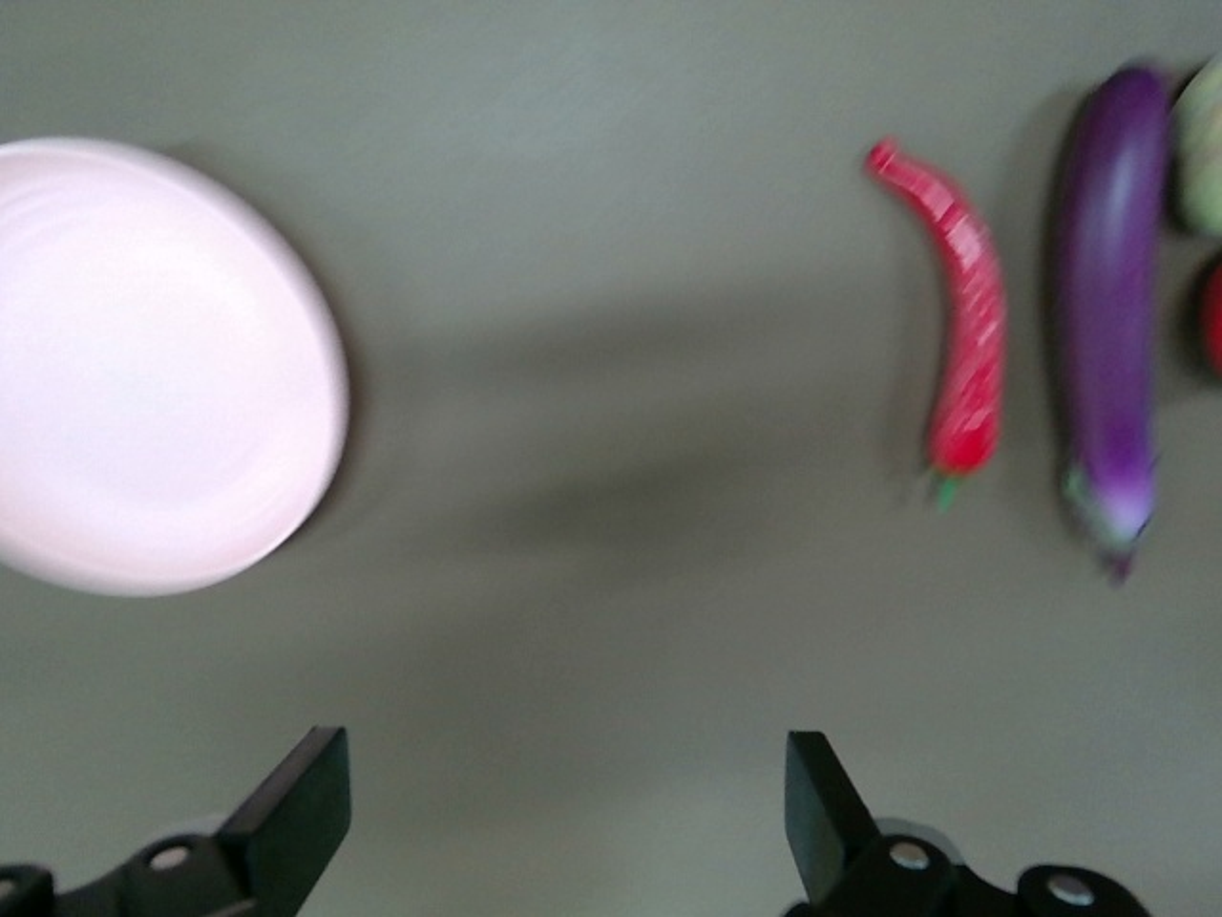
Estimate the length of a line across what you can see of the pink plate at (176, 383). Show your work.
True span ≈ 19.6 cm
Edge pixels: (173, 161), (173, 591)
Span in pixels = 591 - 161 = 430 px
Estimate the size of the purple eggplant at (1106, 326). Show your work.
True span ≈ 22.6 cm
Edge pixels: (1098, 548), (1116, 73)
Span in pixels = √((1116 - 1098)² + (548 - 73)²) = 475 px
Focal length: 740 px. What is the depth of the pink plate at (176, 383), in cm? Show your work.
Depth = focal length · true span / span in pixels = 740 · 19.6 / 430 = 33.7 cm
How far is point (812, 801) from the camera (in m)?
0.13
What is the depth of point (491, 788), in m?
0.43
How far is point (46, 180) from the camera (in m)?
0.30
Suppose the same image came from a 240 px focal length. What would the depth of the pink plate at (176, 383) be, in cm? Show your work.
Depth = focal length · true span / span in pixels = 240 · 19.6 / 430 = 10.9 cm
